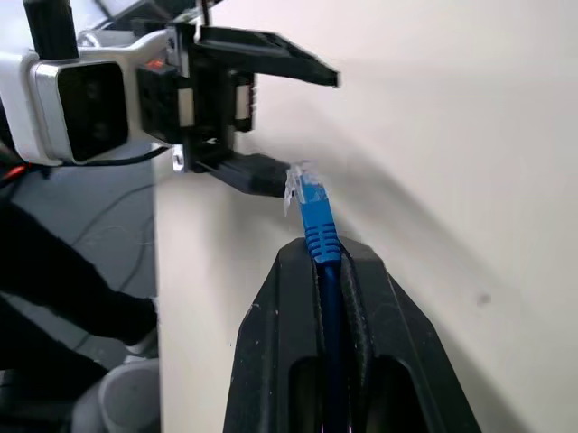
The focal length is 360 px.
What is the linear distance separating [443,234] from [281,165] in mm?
89

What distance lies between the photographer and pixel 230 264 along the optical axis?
8.91 inches

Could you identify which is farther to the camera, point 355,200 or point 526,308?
point 355,200

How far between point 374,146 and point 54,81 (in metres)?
0.18

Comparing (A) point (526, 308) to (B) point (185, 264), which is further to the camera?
(B) point (185, 264)

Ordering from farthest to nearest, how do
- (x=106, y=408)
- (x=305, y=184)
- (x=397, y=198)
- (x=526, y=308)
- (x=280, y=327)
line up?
(x=106, y=408) > (x=397, y=198) > (x=526, y=308) > (x=305, y=184) > (x=280, y=327)

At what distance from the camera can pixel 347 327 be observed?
0.07 metres

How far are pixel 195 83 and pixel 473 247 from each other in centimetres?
15.6

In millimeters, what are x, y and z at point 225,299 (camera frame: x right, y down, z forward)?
(-35, 49, 213)

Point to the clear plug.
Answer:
(312,198)

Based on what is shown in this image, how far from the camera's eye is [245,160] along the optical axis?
7.26 inches

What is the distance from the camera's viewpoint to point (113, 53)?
0.555 feet

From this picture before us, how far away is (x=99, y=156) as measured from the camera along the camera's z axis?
16.3 cm

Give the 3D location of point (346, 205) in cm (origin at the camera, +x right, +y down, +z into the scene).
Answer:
(3.8, -0.7, 21.7)

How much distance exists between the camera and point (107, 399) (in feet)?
1.13

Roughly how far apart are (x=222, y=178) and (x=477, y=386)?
5.73 inches

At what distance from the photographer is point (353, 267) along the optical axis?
7.2 cm

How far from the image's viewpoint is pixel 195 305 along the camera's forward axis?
0.716ft
